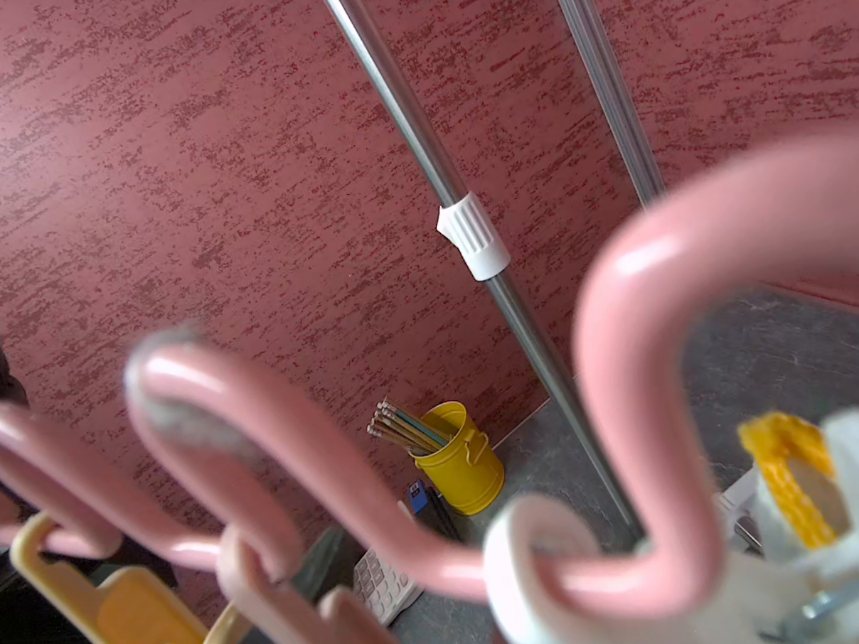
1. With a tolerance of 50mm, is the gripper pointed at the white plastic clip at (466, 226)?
Yes
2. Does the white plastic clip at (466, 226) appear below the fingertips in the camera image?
No
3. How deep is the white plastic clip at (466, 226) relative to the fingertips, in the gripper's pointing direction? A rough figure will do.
22cm
